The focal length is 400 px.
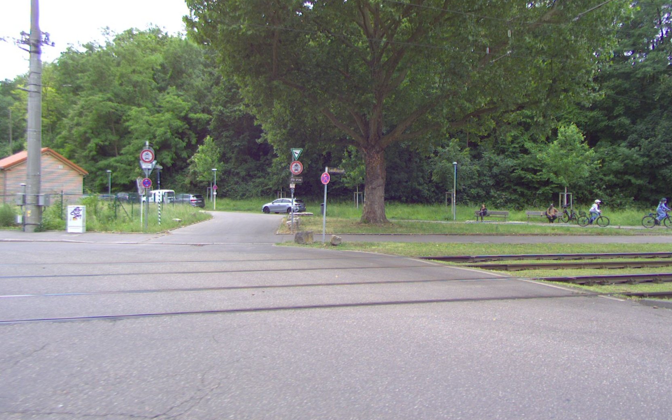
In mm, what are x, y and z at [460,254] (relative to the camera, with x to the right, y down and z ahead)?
(3709, 1265, 12085)

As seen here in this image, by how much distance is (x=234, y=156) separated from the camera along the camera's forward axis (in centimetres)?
4696

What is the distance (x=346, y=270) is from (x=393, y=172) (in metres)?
33.4

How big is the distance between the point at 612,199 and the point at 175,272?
38.0 meters

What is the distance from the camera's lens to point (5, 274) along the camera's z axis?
274 inches

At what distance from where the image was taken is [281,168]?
38.9 meters

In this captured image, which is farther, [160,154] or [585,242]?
[160,154]

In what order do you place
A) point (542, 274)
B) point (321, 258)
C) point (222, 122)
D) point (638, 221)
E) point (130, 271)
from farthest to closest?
point (222, 122) → point (638, 221) → point (321, 258) → point (542, 274) → point (130, 271)

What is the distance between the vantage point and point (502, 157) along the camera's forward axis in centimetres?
3964

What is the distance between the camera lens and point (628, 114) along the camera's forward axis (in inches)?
1435

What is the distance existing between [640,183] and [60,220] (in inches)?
1630

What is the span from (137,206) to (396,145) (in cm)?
2642

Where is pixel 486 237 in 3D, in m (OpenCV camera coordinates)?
(6.20, 1.10, 16.76)

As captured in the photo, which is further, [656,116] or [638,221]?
[656,116]

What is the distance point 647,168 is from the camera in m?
34.3

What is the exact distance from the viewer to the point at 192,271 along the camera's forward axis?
25.6 ft

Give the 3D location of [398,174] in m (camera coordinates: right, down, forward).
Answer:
(6.35, -3.52, 40.95)

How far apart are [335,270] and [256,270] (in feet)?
5.33

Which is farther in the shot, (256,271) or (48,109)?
(48,109)

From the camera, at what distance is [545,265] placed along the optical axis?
33.7 feet

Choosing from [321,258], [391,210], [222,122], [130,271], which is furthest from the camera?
[222,122]

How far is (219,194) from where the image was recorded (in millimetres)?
46571

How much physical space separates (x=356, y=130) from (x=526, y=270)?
13921 mm
